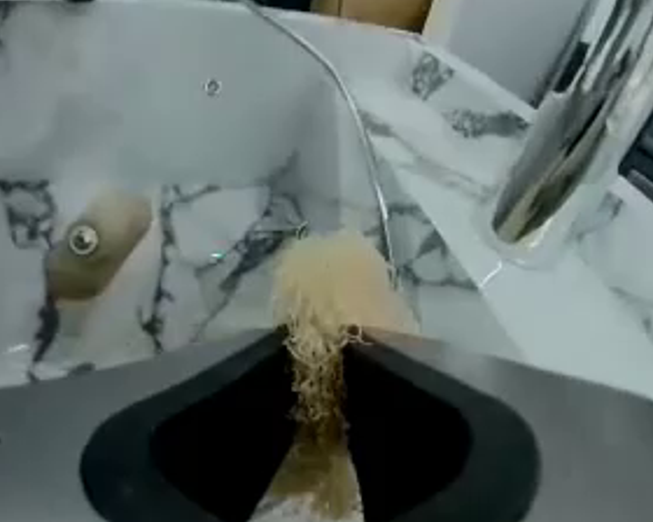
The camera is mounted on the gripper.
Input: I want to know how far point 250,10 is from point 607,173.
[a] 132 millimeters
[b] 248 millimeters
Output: [b]
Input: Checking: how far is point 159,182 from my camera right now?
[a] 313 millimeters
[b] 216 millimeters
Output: [a]
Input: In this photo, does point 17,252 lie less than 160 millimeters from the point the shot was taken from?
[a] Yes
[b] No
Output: [b]
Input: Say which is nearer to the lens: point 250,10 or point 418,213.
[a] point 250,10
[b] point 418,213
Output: [b]
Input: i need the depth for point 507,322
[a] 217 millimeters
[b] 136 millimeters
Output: [b]
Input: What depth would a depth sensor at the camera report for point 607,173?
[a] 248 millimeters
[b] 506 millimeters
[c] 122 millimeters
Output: [c]
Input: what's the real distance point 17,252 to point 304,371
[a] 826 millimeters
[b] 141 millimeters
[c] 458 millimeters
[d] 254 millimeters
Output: [d]
